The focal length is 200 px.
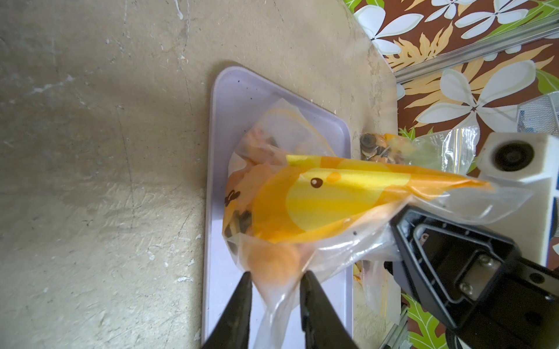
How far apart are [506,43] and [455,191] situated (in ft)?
2.453

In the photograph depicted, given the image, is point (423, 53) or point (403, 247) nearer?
point (403, 247)

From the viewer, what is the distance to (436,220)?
122 millimetres

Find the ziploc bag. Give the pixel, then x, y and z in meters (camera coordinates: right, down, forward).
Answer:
[318,205], at (0.022, 0.017, 0.106)

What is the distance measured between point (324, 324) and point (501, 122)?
2.520 ft

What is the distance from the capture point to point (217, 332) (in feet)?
0.201

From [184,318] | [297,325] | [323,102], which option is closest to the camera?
[184,318]

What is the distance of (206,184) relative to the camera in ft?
0.583

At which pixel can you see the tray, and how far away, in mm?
(242, 90), 206 mm

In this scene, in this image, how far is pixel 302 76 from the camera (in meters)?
0.286

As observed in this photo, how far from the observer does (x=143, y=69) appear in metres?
0.147

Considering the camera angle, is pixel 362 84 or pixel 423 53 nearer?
pixel 362 84

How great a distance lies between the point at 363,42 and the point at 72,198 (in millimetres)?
563

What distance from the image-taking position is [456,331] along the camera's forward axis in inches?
4.84

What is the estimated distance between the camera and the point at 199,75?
17.8 centimetres

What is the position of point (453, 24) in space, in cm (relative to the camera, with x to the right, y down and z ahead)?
(44.9, -35.4, 49.9)

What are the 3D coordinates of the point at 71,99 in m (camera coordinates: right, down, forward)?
(-0.127, -0.042, 0.120)

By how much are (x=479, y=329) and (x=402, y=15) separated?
0.601m

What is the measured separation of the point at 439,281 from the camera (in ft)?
0.394
